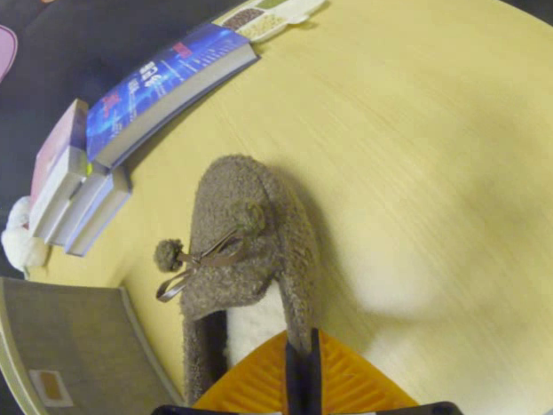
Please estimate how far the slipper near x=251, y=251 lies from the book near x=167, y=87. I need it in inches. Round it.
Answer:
11 inches
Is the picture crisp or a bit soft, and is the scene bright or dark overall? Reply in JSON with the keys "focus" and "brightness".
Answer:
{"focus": "a bit soft", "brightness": "bright"}
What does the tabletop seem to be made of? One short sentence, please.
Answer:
It looks like pale wood or a wood-effect laminate.
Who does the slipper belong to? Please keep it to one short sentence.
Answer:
I can't tell from the photo who owns it.
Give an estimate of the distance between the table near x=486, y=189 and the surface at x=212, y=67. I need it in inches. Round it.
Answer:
13 inches
